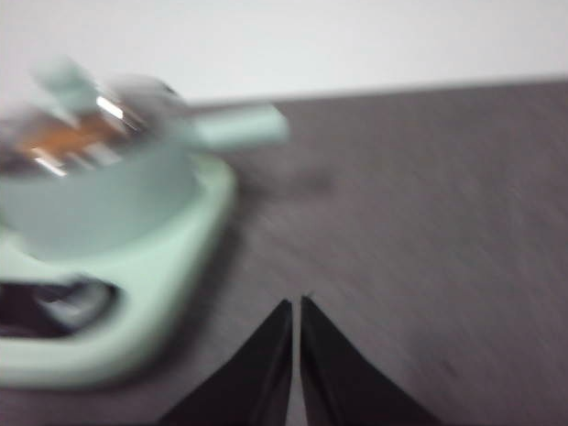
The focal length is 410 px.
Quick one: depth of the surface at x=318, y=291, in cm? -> about 33.7 cm
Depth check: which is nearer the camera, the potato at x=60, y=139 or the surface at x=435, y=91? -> the potato at x=60, y=139
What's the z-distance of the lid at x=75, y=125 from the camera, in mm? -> about 324 mm
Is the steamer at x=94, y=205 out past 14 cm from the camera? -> yes
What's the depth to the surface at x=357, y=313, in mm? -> about 313 mm
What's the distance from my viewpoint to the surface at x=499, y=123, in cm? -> about 53.2 cm
